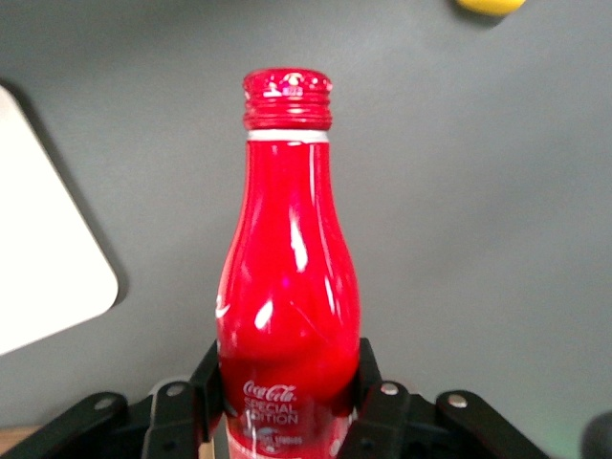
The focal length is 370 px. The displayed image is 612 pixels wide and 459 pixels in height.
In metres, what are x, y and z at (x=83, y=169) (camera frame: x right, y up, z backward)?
(-0.238, 0.063, -0.384)

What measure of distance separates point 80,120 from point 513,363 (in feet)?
2.011

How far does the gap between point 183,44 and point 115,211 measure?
0.622 ft

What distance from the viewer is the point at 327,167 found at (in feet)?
0.387

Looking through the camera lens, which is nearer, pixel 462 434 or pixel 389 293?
pixel 462 434

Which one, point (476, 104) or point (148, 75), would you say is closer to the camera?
point (148, 75)

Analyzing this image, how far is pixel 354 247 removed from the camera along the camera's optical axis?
441 mm

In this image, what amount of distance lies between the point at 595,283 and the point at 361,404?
0.531 meters

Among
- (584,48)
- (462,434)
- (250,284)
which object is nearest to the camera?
(462,434)

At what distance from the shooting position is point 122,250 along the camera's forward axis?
0.408 meters

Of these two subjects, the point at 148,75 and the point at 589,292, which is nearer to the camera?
the point at 148,75

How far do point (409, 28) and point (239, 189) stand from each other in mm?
254

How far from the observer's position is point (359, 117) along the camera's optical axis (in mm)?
408

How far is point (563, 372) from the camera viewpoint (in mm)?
523

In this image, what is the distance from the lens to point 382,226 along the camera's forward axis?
43.9 cm

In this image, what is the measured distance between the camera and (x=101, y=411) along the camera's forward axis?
0.320 feet

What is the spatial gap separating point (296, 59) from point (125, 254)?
11.15 inches

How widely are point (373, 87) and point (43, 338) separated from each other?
46.8cm

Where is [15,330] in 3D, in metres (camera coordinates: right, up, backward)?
(-0.331, -0.113, -0.410)

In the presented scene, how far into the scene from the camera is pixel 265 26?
376mm

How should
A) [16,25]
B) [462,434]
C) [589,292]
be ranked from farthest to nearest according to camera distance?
[589,292]
[16,25]
[462,434]

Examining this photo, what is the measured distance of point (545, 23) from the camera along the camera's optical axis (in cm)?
41.0

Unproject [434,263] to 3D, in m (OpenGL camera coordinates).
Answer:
(0.155, -0.042, -0.459)
